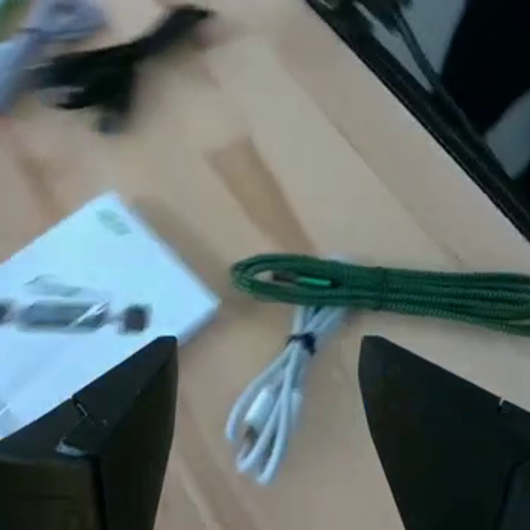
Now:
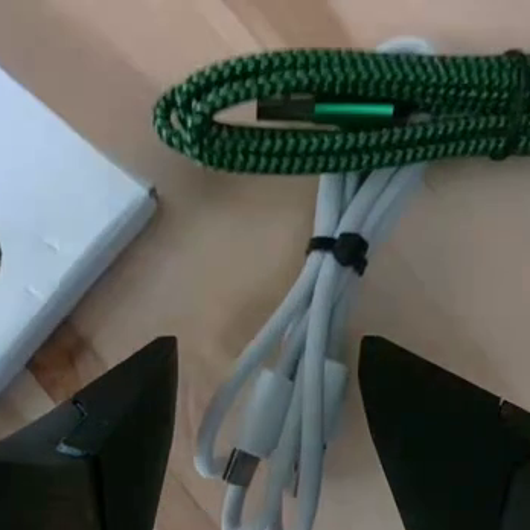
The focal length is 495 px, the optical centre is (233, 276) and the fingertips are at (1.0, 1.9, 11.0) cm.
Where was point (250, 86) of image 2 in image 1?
[271, 265]
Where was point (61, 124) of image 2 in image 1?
[185, 269]
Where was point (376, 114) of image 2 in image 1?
[323, 283]
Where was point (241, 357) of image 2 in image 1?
[251, 384]
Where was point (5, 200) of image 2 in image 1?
[154, 297]
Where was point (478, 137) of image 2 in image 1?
[365, 299]
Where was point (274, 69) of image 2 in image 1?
[281, 260]
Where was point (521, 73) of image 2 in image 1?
[383, 276]
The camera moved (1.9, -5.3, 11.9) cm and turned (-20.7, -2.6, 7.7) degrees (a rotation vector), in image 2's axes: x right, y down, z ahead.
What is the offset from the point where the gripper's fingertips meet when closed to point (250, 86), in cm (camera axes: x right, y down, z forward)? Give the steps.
Match in image 1: (271, 265)
Lens distortion: small
Without the rotation = (271, 265) rotated by (20.7, 2.6, -7.7) degrees = (283, 69)
Disparity in x = 283 − 250 = 33 px
Pixels from centre = 283 − 233 = 50 px
Depth = (focal length × move right − pixels from centre × move ahead) ÷ disparity = (495 × 1.9 − 50 × 11.9) ÷ 33 = (940.5 − 595) ÷ 33 = 345.5 ÷ 33 = 10.5 cm
Right of the camera = (x − centre x) × depth ÷ focal length = (250 − 233) × 10.5 ÷ 495 = 0.4 cm
Down from the camera = (y − centre y) × depth ÷ focal length = (86 − 276) × 10.5 ÷ 495 = -4.0 cm
From the fingertips = (right, down, depth) − fingertips = (0.4, -4.0, 10.5) − (1.0, 1.9, 11.0) = (-0.6, -5.9, -0.5) cm
Is that point where the fingertips would close? no
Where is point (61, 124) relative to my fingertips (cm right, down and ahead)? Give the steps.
Match in image 1: (185, 269)
Lens distortion: small
Without the rotation = (185, 269) rotated by (20.7, 2.6, -7.7) degrees = (192, 88)
Disparity in x = 192 − 61 = 131 px
Pixels from centre = 192 − 233 = -41 px
Depth = (focal length × move right − pixels from centre × move ahead) ÷ disparity = (495 × 1.9 − (-41) × 11.9) ÷ 131 = (940.5 − (-487.9)) ÷ 131 = 1428.4 ÷ 131 = 10.9 cm
Right of the camera = (x − centre x) × depth ÷ focal length = (61 − 233) × 10.9 ÷ 495 = -3.8 cm
Down from the camera = (y − centre y) × depth ÷ focal length = (124 − 276) × 10.9 ÷ 495 = -3.3 cm
From the fingertips = (right, down, depth) − fingertips = (-3.8, -3.3, 10.9) − (1.0, 1.9, 11.0) = (-4.8, -5.2, -0.1) cm
Is that point where the fingertips would close? no
